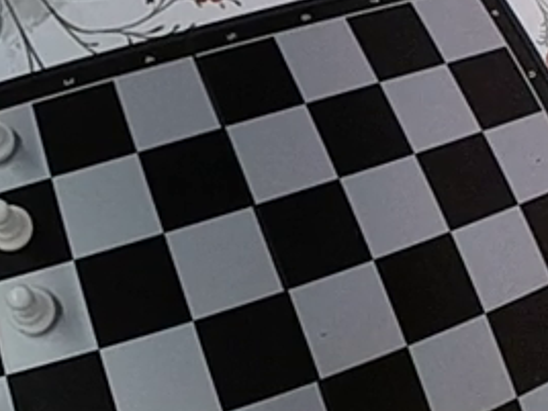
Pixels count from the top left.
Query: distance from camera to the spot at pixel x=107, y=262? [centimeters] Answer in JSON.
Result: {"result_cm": 22.5}
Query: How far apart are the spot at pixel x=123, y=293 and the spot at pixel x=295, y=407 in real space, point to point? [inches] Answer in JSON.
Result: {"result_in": 2.6}
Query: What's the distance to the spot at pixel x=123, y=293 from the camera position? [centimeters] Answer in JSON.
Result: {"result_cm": 22.2}
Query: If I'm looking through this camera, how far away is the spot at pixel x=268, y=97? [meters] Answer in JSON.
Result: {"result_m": 0.255}
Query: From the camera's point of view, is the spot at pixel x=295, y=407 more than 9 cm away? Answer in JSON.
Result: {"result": true}
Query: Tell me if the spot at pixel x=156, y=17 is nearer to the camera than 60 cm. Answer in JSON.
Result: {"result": true}
